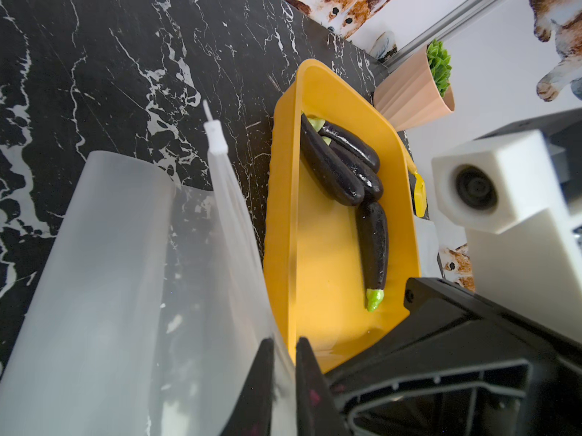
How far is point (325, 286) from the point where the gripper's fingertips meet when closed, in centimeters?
23.5

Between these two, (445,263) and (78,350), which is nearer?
(78,350)

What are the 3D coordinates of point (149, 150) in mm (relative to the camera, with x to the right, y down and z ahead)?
(-126, -57, 214)

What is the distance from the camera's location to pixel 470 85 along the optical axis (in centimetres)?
55.9

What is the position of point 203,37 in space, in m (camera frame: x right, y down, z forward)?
(-0.101, -0.195, 0.275)

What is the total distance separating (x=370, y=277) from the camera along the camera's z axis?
1.204 feet

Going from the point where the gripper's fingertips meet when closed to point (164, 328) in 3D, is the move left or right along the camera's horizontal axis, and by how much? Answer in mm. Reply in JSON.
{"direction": "left", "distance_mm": 100}

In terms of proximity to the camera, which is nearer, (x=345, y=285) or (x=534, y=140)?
(x=534, y=140)

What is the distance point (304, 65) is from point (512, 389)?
293 millimetres

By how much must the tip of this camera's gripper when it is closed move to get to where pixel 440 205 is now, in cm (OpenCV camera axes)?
(6.4, -5.3, 0.6)

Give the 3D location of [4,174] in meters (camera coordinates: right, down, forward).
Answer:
(-0.185, -0.026, 0.152)

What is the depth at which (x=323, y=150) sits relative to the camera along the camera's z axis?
32.7 cm

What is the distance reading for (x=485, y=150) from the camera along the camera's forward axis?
3.06 inches

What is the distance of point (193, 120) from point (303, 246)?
7.25 inches

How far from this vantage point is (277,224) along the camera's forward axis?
0.794 feet

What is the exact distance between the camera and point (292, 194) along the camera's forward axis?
8.80 inches

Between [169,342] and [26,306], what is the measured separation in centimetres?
9.2

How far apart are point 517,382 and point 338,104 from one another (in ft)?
1.117

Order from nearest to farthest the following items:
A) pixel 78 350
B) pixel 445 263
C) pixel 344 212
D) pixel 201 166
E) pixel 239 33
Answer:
pixel 78 350 → pixel 201 166 → pixel 239 33 → pixel 344 212 → pixel 445 263

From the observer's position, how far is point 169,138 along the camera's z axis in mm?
227

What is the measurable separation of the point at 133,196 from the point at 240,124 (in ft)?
0.468

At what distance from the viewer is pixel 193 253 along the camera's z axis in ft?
0.730

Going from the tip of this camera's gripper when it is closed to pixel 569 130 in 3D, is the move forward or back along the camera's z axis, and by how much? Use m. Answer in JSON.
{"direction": "back", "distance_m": 0.027}

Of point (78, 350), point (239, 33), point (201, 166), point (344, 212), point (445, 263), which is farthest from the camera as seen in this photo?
point (445, 263)

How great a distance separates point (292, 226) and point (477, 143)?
14.7 cm

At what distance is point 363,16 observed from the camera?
50.9 centimetres

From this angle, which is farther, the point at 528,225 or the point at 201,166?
the point at 201,166
